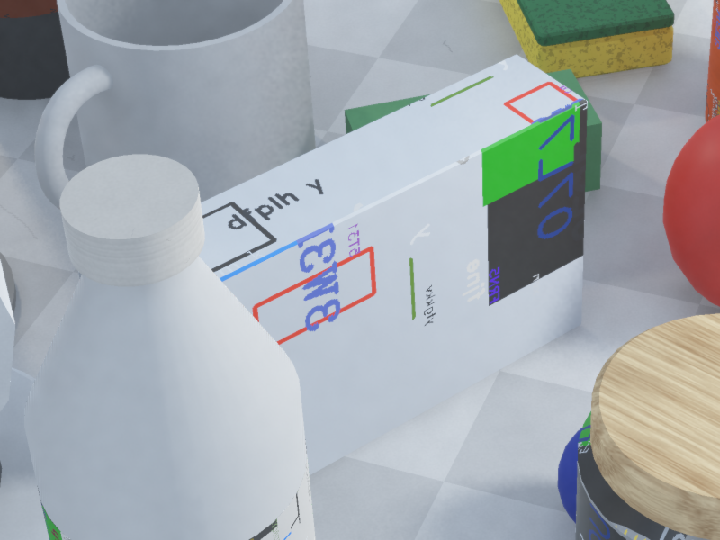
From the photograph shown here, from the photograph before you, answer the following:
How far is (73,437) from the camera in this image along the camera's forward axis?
0.44 metres

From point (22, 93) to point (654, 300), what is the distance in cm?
28.2

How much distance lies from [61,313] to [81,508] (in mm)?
267

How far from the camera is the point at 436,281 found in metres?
0.62

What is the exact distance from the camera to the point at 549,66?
0.79 meters

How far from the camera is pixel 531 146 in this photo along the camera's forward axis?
0.62 m

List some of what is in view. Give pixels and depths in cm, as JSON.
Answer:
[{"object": "box", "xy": [413, 250], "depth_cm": 60.8}]

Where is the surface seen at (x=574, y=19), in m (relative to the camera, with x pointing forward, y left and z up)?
(0.789, -0.087, 0.101)

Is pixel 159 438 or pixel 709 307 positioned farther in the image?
pixel 709 307

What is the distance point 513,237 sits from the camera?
25.01 inches

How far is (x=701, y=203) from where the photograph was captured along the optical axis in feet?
2.12

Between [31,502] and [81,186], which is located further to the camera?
[31,502]

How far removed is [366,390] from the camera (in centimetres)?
62.9

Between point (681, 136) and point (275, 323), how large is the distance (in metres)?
0.24

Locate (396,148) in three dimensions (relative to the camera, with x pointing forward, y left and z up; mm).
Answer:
(607, -11, 38)

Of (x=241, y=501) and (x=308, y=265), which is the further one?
(x=308, y=265)

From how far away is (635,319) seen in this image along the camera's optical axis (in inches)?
26.96

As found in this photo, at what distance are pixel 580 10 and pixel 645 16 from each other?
0.03m
